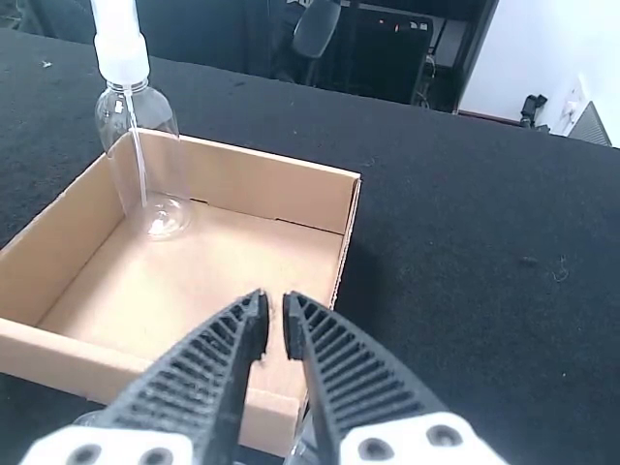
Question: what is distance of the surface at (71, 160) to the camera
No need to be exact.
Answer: Around 33 centimetres.

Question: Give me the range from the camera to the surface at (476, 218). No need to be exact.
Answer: Around 31 centimetres.

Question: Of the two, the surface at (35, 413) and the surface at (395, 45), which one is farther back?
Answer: The surface at (395, 45).

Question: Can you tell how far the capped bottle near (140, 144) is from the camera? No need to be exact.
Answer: Around 24 centimetres.

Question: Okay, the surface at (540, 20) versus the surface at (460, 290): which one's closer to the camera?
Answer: The surface at (460, 290).

